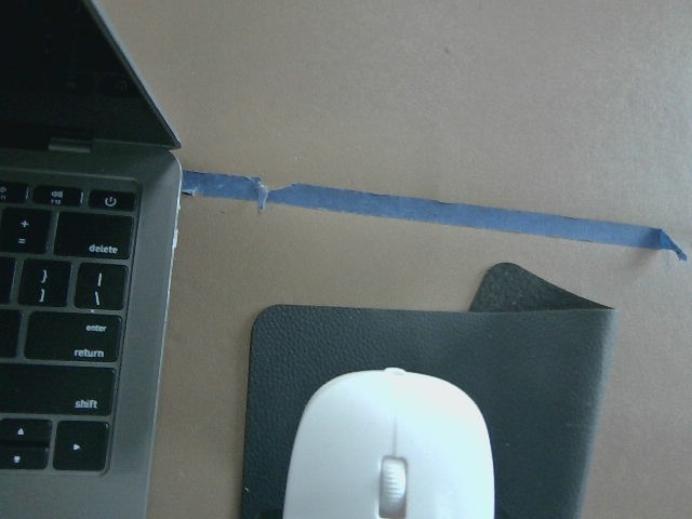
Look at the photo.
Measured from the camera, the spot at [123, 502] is 7 in away.
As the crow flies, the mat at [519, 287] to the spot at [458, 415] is 4 in.
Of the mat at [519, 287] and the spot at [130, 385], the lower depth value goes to the spot at [130, 385].
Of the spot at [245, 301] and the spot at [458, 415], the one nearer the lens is the spot at [458, 415].
